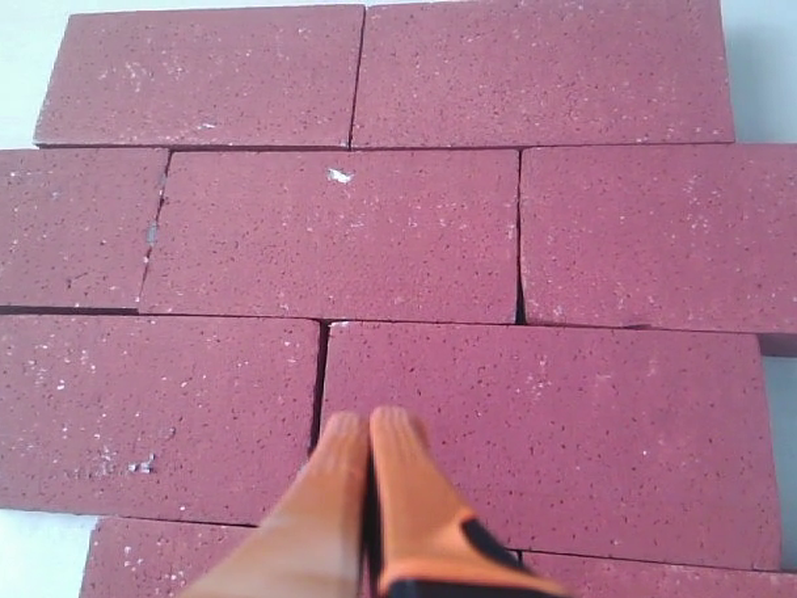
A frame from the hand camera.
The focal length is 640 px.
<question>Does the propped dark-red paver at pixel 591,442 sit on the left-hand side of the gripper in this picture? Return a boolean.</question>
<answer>false</answer>
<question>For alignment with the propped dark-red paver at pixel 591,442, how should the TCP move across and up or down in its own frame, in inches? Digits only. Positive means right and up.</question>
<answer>[5, -5]</answer>
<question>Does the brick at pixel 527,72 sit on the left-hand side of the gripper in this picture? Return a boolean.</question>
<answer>false</answer>
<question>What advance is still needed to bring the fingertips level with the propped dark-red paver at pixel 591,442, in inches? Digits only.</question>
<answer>8</answer>
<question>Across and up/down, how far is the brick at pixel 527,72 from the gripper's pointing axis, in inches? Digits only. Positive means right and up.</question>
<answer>[4, 2]</answer>
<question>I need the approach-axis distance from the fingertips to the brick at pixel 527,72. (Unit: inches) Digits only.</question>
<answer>14</answer>
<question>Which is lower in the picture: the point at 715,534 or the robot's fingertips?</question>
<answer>the point at 715,534</answer>
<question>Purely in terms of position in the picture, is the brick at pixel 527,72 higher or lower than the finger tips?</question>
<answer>higher</answer>
